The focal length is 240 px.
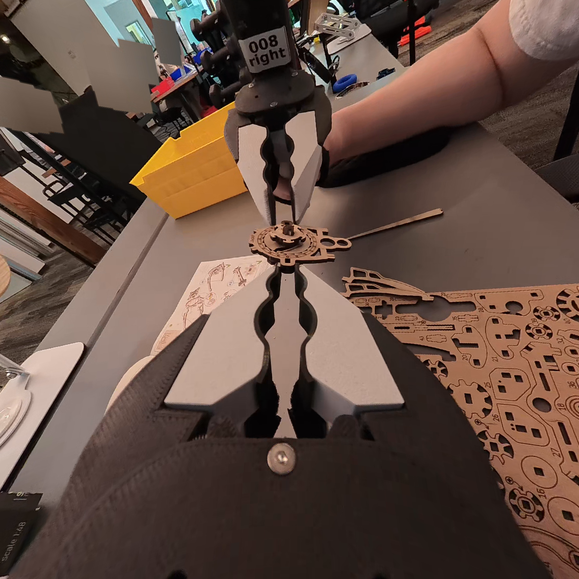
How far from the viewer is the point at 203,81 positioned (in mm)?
3443

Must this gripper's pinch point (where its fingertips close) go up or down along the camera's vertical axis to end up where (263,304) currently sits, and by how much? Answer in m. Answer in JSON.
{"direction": "down", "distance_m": 0.021}

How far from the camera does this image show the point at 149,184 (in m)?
0.462

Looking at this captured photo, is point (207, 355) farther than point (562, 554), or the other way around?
point (562, 554)

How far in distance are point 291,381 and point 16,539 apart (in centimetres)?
26.5

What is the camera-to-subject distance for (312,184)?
181 mm

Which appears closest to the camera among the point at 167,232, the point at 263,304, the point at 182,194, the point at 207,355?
the point at 207,355

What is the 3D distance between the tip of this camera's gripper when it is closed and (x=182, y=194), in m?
0.425

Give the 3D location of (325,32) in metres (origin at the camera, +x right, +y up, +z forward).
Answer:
(0.140, 1.008, 0.953)

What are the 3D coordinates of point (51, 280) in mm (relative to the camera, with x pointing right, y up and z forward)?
(-2906, 116, 2969)

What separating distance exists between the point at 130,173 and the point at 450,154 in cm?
98.6

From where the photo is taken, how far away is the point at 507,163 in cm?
25.5

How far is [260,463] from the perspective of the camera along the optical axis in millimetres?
49

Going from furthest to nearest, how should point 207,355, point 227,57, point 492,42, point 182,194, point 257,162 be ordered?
point 227,57 → point 182,194 → point 492,42 → point 257,162 → point 207,355

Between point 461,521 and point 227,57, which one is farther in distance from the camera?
point 227,57

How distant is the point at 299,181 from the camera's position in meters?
0.174

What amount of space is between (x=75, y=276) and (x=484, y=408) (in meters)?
3.574

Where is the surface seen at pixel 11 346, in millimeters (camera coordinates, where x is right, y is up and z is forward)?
(-2631, -543, 2295)

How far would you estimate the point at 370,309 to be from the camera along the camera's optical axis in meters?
0.219

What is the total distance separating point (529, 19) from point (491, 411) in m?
0.358

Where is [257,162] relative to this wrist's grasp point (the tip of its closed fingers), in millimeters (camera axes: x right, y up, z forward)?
(-24, 84, 36)

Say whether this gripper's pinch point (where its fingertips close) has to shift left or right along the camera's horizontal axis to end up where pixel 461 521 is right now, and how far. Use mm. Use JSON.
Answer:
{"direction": "right", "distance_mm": 30}

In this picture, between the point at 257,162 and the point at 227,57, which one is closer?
the point at 257,162

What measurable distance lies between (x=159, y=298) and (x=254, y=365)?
353mm

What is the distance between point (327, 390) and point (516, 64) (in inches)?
15.91

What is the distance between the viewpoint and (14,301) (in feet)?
10.120

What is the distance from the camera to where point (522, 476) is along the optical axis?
0.126 metres
